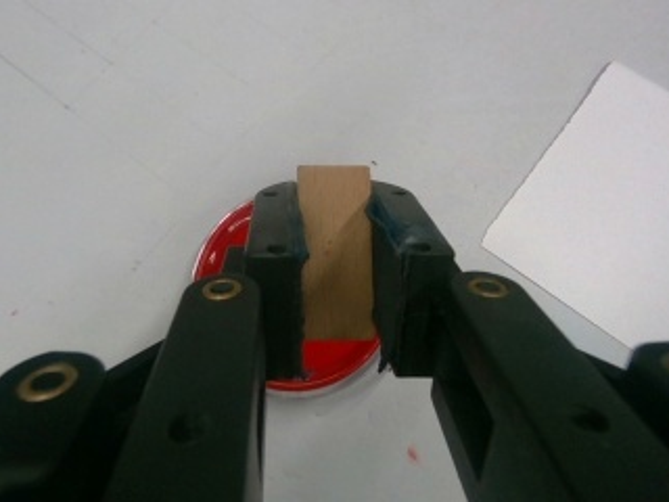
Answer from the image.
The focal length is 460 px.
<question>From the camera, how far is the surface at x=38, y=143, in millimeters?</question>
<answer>202mm</answer>
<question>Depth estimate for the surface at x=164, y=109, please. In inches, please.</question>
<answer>8.1in</answer>
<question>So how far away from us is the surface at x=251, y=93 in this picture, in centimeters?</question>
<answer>20.7cm</answer>
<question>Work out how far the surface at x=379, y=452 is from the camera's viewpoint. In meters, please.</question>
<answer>0.166m</answer>
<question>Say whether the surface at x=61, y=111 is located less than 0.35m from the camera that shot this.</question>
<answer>yes</answer>
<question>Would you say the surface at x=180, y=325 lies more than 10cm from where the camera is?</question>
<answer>no</answer>
